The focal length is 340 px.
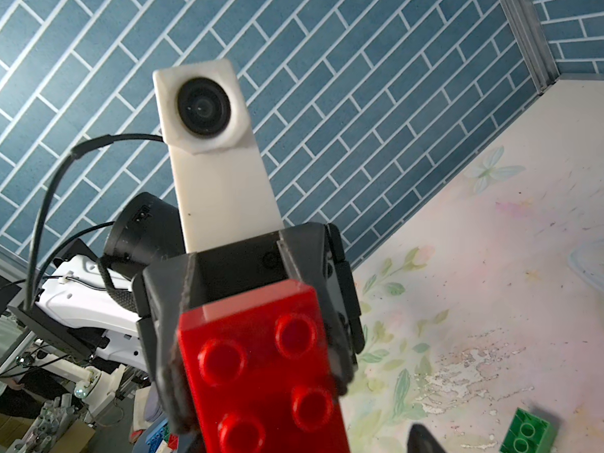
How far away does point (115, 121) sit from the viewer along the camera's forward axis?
62.4 centimetres

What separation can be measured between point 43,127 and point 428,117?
28.64 inches

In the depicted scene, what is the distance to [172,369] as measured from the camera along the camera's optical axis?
0.086 meters

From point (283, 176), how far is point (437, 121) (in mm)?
343

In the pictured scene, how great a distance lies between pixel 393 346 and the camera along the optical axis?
0.547 m

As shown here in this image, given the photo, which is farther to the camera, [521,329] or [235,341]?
[521,329]

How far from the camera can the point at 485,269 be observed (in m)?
0.524

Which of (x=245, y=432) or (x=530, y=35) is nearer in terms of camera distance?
(x=245, y=432)

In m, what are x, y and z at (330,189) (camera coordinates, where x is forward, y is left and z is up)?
(0.747, -0.062, 0.071)

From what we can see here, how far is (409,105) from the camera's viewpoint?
0.713 metres

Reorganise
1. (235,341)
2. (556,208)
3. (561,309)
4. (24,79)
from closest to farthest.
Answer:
(235,341) < (561,309) < (556,208) < (24,79)

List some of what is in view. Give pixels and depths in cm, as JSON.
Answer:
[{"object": "long red lego brick", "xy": [269, 403], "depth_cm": 7.1}]

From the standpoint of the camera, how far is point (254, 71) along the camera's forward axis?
0.642m

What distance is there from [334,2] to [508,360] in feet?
1.959

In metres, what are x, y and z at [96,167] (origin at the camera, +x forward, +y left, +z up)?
(0.644, 0.383, 0.102)

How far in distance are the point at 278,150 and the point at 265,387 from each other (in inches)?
25.55

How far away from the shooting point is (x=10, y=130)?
60.0 cm

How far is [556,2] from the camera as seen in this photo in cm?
64.0
